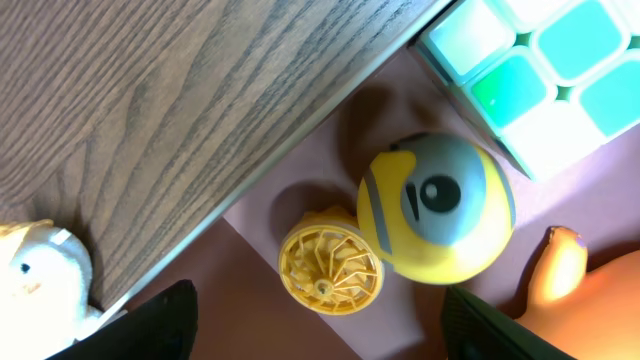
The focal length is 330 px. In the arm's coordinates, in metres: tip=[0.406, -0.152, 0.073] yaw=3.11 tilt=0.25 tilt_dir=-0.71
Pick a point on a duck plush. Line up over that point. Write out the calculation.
Duck plush: pixel (47, 315)
Where the gripper would land: (343, 218)
Error right in the image ≈ -0.169 m
Error up in the image ≈ -0.071 m
Image right, in the arm's axes = (cos(yaw), sin(yaw)) = (cos(3.11), sin(3.11)) = (-1.000, 0.032)
Image up, in the arm's axes = (-sin(yaw), cos(yaw)) = (-0.032, -1.000)
Move = error right · image right + error up · image up = -0.169 · (-1.000, 0.032) + (-0.071) · (-0.032, -1.000) = (0.171, 0.066) m
New position = tip + move = (0.406, -0.152) + (0.171, 0.066) = (0.577, -0.086) m
Distance to move = √(0.171² + 0.066²) = 0.183 m
Lined up before the move (within 0.02 m)? 0.183 ≥ 0.02, so no
